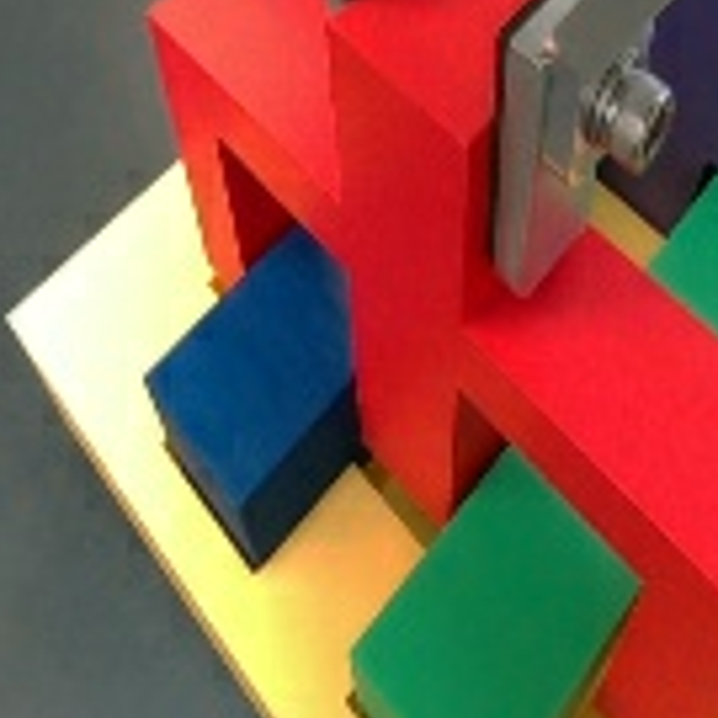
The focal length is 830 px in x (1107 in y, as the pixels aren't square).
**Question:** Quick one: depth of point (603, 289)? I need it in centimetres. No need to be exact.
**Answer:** 15 centimetres

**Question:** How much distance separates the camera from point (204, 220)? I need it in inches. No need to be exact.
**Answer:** 9 inches

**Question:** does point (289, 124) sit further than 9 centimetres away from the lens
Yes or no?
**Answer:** yes

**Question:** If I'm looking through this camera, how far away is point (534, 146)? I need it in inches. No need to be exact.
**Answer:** 5 inches

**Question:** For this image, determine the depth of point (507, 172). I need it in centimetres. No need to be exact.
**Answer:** 13 centimetres

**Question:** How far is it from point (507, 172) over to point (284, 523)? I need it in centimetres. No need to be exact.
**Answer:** 10 centimetres

